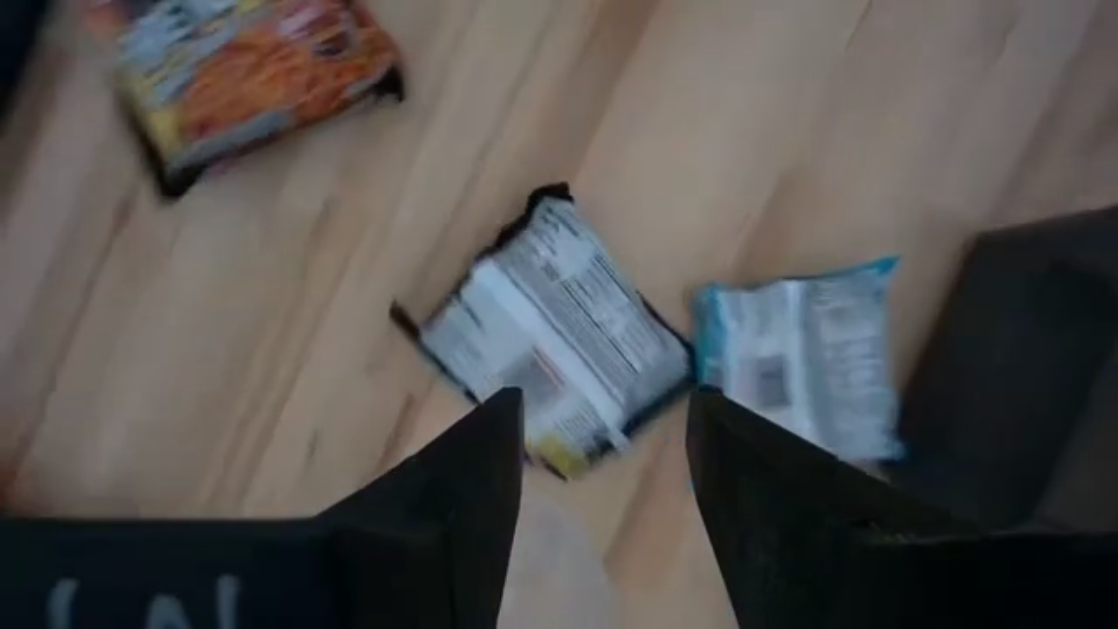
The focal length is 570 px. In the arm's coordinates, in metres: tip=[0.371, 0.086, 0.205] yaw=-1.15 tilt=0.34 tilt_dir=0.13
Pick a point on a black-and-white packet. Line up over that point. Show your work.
Black-and-white packet: at (551, 338)
Where the gripper would land: (550, 352)
Offset right in the picture ≈ 0.000 m
Offset up in the picture ≈ 0.008 m
Picture right, in the arm's axes = (cos(yaw), sin(yaw)) = (cos(-1.15), sin(-1.15)) = (0.408, -0.913)
Picture up, in the arm's axes = (-sin(yaw), cos(yaw)) = (0.913, 0.408)
Move = offset right × picture right + offset up × picture up = 0.000 × (0.408, -0.913) + 0.008 × (0.913, 0.408) = (0.007, 0.003) m
Target = tip + move = (0.371, 0.086) + (0.007, 0.003) = (0.378, 0.089) m
Length of the move = √(0.007² + 0.003²) = 0.008 m
Lined up already (within 0.02 m)? 0.008 < 0.02, so yes
